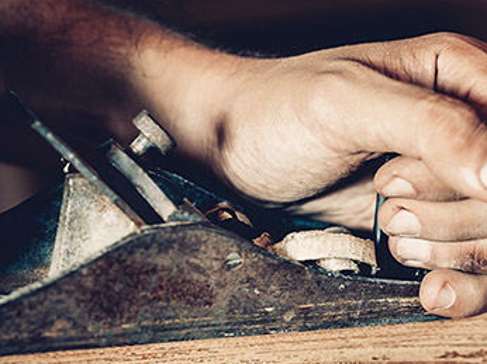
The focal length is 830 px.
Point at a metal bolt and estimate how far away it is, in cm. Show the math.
Pixel: (149, 135)
Endpoints: (135, 115), (163, 153)
Size in the image = sqrt((163 - 135)^2 + (153 - 115)^2) = 47 px
Actual size: about 1.4 cm
Distance from the camera = focal length * actual size / size in the image = 830 * 1.4 / 47 = 24.7 cm
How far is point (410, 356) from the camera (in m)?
0.237
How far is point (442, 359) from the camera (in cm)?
23.8
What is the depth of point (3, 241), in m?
0.250
